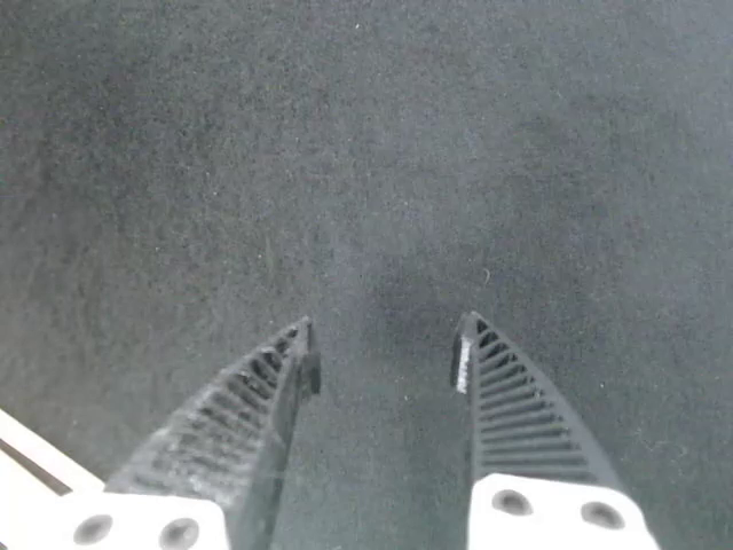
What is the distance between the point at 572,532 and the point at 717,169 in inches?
7.41

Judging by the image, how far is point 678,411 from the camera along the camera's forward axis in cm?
18.6

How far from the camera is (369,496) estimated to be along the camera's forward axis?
0.171m

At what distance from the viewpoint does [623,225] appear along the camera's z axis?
197 millimetres

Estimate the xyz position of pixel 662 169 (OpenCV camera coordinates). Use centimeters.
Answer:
(11.7, -3.8, 20.3)

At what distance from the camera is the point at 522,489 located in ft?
0.260

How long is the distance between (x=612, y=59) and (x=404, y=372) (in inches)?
5.91

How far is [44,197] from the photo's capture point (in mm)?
175

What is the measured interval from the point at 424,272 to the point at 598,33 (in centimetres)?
12.3

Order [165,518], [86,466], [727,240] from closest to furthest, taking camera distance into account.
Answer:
[165,518] < [86,466] < [727,240]

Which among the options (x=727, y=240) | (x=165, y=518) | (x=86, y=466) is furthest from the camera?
(x=727, y=240)

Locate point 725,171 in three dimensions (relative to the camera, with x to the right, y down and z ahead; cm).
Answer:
(14.4, -3.8, 20.5)

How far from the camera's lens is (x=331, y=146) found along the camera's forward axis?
0.622 ft

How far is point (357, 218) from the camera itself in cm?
18.6

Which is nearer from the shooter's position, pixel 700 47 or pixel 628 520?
pixel 628 520

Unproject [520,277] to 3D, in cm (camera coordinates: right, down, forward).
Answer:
(5.8, 0.4, 18.9)

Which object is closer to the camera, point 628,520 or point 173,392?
point 628,520

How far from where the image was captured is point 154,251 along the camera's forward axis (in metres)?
0.175

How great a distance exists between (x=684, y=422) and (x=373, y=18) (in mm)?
187

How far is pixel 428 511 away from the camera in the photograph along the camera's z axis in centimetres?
17.2

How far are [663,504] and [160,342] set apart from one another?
18.0 cm

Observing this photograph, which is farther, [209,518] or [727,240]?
[727,240]

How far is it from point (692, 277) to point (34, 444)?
0.232m
